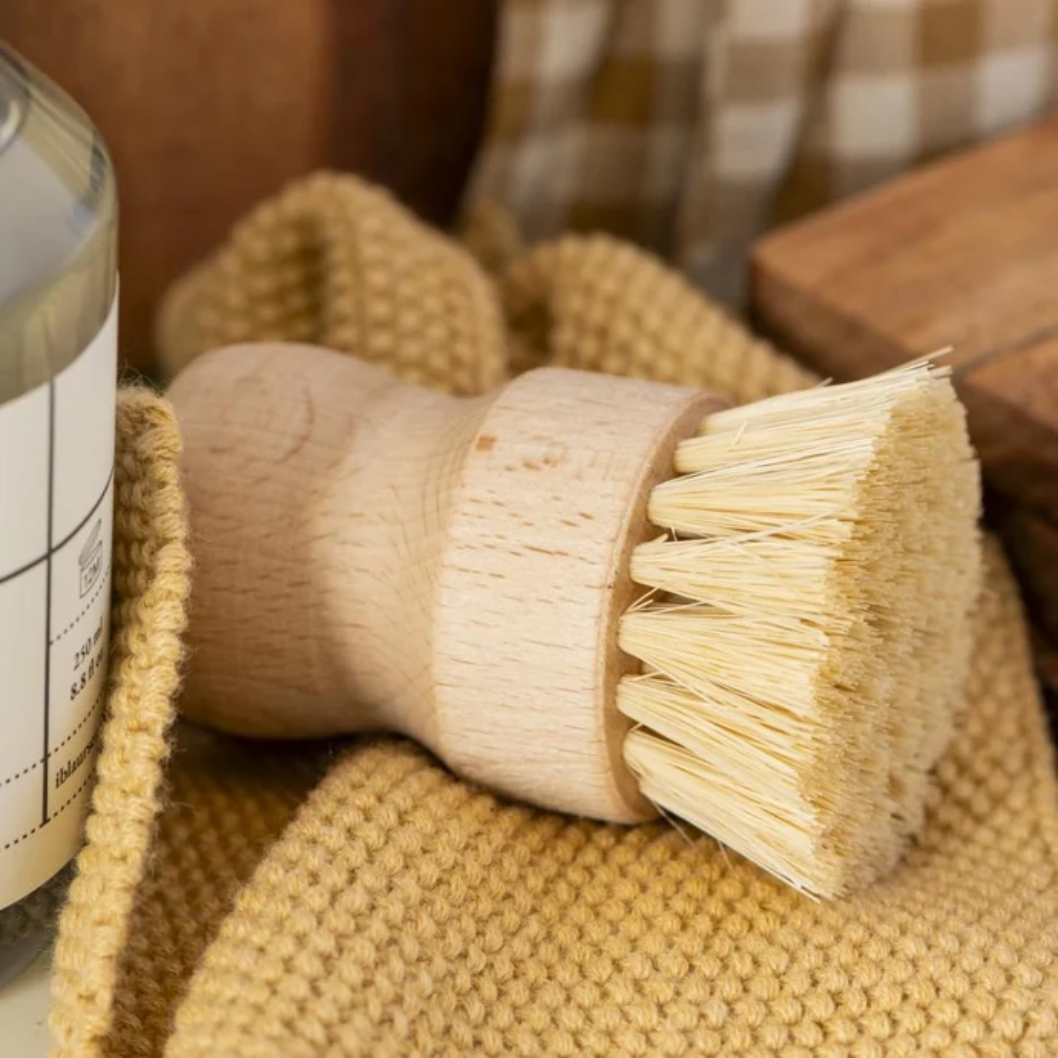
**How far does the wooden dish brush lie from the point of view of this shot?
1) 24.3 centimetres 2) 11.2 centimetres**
1)

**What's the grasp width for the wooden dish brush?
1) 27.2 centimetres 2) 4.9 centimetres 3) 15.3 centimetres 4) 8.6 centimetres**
2)

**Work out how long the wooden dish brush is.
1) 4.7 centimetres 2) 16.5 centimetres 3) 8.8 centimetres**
3)

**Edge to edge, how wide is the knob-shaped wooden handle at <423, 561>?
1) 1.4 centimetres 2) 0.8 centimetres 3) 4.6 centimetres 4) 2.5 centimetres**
3)

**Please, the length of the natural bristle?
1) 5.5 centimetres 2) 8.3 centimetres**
1)

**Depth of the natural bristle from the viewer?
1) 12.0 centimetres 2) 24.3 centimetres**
2)

